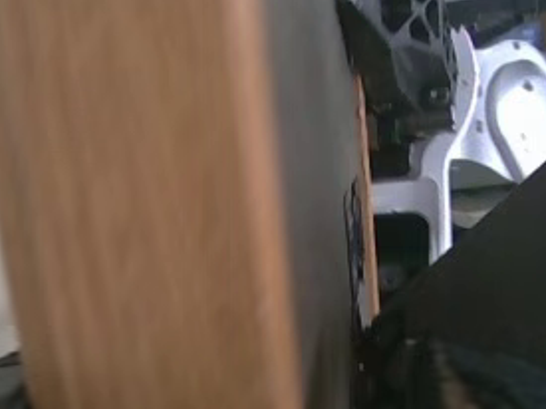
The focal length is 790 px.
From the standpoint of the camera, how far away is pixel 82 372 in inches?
2.73

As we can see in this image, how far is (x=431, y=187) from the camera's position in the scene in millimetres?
179

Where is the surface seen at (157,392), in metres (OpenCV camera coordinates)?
(-0.010, 0.017, 0.069)

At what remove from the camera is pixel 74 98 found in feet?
0.220

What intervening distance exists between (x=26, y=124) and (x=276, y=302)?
0.027m

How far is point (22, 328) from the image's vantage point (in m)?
0.071

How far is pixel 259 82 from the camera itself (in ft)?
0.221

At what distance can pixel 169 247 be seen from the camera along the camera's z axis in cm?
6.7

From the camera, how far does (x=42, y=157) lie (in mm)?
68

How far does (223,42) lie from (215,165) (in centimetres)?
1.0

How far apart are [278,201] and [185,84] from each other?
1.3 cm

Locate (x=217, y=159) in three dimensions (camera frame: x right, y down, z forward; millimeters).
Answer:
(-5, -4, 67)

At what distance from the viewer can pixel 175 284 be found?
68mm

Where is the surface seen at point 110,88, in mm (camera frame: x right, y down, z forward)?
(-14, -10, 67)

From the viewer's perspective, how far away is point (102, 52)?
0.067 meters

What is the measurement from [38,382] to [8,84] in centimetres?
2.8
